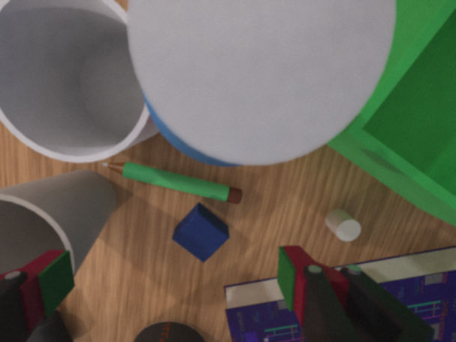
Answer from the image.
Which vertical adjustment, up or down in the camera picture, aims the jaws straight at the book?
down
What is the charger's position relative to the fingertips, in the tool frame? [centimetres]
left by 12.4 centimetres, down by 11.5 centimetres, forward by 8.0 centimetres
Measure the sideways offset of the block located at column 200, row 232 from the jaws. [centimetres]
right by 0.9 centimetres
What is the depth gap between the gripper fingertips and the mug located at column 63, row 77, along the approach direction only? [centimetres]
6.2 centimetres
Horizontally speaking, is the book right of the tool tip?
yes
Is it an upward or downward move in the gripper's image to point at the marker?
up
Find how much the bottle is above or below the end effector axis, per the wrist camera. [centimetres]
up by 7.2 centimetres
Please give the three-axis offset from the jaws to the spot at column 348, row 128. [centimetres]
right by 8.3 centimetres, up by 6.4 centimetres, forward by 1.3 centimetres
